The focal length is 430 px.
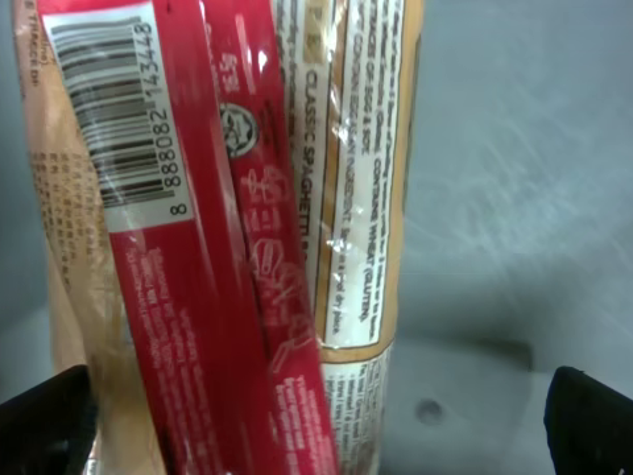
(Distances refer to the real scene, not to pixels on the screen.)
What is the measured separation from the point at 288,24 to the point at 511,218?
0.224ft

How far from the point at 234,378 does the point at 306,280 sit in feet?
0.066

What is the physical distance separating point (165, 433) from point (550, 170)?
97mm

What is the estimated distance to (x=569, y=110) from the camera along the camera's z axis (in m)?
0.095

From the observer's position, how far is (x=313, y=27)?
2.54 inches

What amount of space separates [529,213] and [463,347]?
0.037 meters

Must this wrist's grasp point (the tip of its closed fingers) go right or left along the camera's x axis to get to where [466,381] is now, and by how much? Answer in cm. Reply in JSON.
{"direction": "right", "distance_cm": 4.0}

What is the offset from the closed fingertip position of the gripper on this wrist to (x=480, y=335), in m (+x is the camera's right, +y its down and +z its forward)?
(0.042, -0.009, 0.012)

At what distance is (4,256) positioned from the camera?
111mm

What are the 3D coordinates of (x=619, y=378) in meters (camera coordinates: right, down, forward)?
(0.075, 0.035, 0.105)

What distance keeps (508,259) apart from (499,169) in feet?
0.071

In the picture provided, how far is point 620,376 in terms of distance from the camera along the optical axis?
0.345ft

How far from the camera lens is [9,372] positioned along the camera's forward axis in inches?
4.57

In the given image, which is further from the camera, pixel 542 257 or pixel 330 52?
pixel 542 257

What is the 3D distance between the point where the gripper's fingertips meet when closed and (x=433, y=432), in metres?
0.041

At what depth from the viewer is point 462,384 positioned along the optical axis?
0.362 ft

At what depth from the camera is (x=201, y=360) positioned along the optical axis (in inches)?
2.76

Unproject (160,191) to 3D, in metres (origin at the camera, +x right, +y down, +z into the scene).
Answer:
(-0.024, -0.007, 0.066)

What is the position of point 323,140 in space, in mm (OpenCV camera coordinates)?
(1, -15, 68)

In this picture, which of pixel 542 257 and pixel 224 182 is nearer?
pixel 224 182

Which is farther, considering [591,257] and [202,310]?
[591,257]

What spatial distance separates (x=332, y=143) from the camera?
0.068m

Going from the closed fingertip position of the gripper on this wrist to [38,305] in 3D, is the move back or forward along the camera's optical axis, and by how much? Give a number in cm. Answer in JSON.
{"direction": "forward", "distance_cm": 2.0}

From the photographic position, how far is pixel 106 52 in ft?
0.204

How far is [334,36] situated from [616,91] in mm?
69
